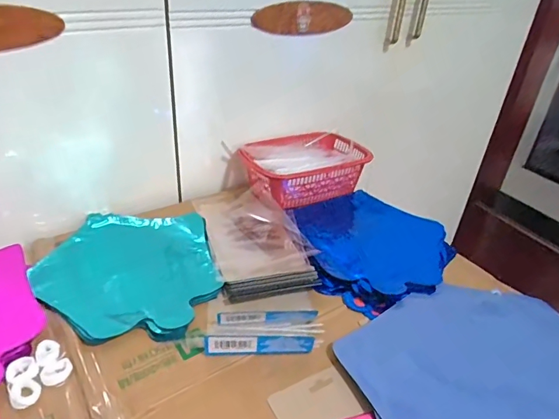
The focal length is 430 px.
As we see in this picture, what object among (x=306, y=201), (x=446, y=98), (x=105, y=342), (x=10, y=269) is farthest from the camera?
(x=446, y=98)

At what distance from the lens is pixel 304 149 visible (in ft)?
2.625

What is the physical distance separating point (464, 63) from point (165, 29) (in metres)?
0.573

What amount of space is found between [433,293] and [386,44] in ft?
1.685

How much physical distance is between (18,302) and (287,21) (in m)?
0.556

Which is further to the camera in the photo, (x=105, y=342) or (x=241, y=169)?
(x=241, y=169)

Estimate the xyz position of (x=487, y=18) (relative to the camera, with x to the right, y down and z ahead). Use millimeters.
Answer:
(351, -322, 717)

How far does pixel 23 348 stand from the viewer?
0.436 metres

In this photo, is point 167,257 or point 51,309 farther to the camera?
point 167,257

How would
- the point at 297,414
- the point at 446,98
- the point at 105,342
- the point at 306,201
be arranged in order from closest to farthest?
the point at 297,414 < the point at 105,342 < the point at 306,201 < the point at 446,98

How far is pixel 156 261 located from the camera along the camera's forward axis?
56.3 cm

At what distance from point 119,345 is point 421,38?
2.691ft

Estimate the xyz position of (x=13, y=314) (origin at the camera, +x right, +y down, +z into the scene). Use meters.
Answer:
(-0.298, 0.118, 0.477)

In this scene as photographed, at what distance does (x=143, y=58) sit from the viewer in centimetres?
60.3

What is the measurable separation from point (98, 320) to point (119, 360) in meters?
0.062

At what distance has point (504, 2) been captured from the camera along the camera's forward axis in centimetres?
66.4

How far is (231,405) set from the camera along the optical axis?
40.6 cm

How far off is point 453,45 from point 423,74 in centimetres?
13.2

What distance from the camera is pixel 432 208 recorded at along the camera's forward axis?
118.0cm

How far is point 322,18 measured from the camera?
0.715 m

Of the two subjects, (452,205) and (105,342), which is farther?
(452,205)

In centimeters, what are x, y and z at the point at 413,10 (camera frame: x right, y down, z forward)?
(26.3, -38.9, 83.0)

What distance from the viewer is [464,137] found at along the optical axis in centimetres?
91.9
